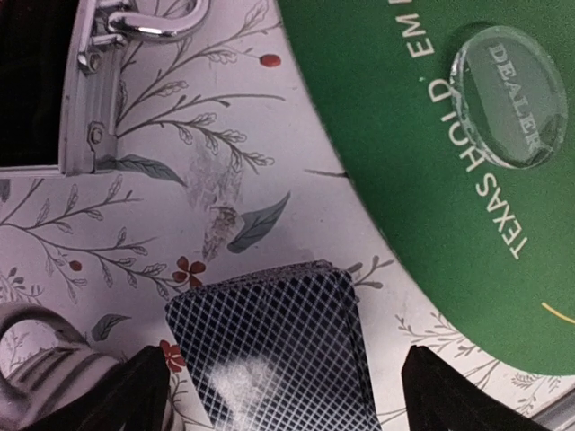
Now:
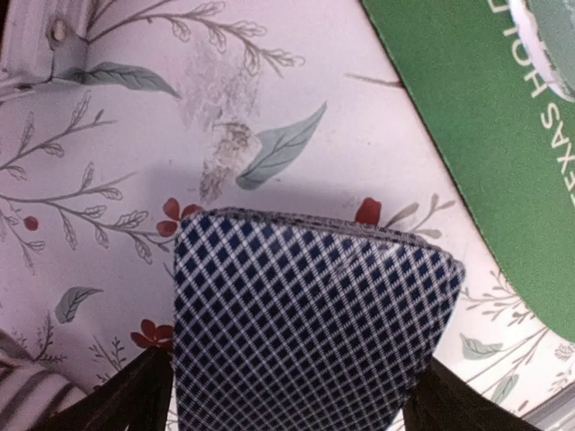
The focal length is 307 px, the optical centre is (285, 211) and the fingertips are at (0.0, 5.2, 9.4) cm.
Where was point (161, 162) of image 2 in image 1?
[175, 231]
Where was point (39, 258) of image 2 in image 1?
[81, 291]
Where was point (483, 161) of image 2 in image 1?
[416, 230]
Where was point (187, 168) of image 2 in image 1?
[193, 236]
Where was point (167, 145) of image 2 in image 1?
[179, 219]
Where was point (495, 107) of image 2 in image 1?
[429, 185]
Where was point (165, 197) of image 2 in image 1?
[178, 256]
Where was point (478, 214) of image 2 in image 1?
[412, 270]
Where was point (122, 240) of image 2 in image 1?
[147, 283]
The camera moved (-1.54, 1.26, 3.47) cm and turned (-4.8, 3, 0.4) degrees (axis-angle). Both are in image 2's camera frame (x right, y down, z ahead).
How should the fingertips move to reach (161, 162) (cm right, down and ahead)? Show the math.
Match in image 1: (175, 231)
Lens distortion: too large to triangulate
Depth by eye: about 8.1 cm
Right of the camera: about -3.5 cm
Down from the camera: about -1.4 cm
Offset = (right, down, depth) - fingertips = (-3.5, -1.4, 8.1) - (0.0, 5.2, 9.4) = (-3.5, -6.6, -1.3) cm
If I closed now, would that point be between the fingertips? no
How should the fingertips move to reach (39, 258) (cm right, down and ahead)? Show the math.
Match in image 1: (81, 291)
Lens distortion: too large to triangulate
Depth by eye: about 8.9 cm
Right of the camera: about -9.2 cm
Down from the camera: about 1.7 cm
Offset = (right, down, depth) - fingertips = (-9.2, 1.7, 8.9) - (0.0, 5.2, 9.4) = (-9.2, -3.5, -0.5) cm
If I closed now, would that point be between the fingertips? no
